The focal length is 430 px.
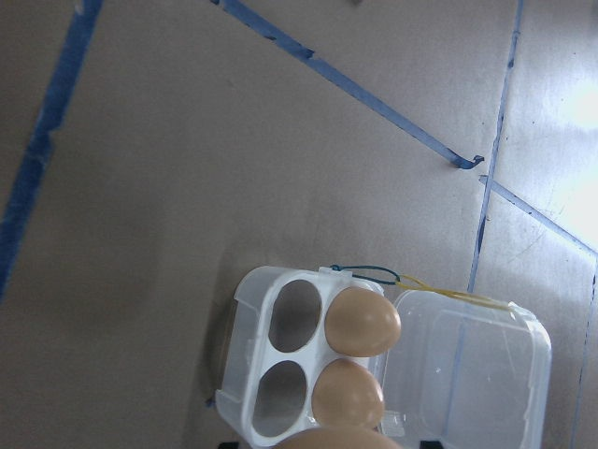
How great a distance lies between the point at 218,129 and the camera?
0.816 ft

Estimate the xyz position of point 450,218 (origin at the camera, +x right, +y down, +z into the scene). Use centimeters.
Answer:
(14.5, -0.8, 41.7)

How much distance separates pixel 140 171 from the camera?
22.1 cm

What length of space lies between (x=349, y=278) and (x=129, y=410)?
0.146 metres

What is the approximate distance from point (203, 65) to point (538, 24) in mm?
471

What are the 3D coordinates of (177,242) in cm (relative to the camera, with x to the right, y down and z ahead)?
(-6.6, 0.9, 23.6)

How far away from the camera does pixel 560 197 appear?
1.963 feet

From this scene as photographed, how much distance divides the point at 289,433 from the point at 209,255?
11.3 cm

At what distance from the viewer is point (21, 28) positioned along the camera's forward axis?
18.4 cm

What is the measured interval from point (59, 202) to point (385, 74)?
0.831 ft

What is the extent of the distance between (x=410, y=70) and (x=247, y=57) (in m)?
0.165

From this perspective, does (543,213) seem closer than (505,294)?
No

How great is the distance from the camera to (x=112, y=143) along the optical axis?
21.1 cm

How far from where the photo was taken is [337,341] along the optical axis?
27.0cm

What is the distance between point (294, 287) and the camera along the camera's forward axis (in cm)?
26.4

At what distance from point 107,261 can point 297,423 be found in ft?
0.471

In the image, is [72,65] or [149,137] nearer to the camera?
[72,65]

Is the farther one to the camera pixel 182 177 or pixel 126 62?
pixel 182 177

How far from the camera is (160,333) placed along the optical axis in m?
0.233

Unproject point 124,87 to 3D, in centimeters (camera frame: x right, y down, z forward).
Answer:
(-8.6, -6.9, 21.3)

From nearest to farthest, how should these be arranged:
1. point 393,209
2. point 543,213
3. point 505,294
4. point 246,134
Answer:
point 246,134
point 393,209
point 505,294
point 543,213

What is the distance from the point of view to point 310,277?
25.9cm

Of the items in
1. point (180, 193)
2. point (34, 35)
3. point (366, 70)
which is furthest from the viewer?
point (366, 70)
